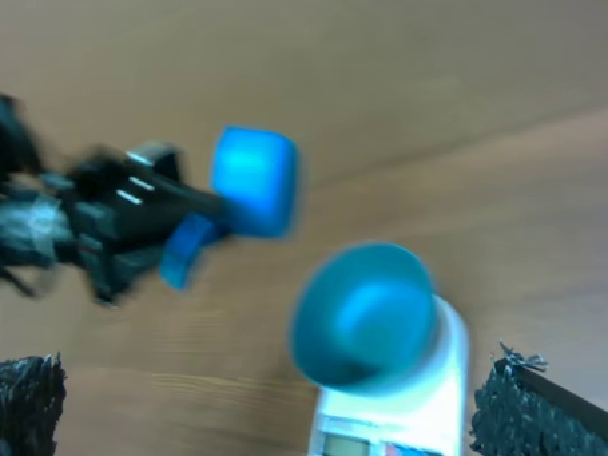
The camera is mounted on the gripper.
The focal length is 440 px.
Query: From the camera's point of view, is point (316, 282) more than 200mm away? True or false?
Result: True.
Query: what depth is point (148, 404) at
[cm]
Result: 71.8
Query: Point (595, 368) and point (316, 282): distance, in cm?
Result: 27.9
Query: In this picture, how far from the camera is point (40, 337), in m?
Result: 0.904
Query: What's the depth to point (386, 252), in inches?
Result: 19.3
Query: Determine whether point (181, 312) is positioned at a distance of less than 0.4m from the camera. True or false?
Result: False.
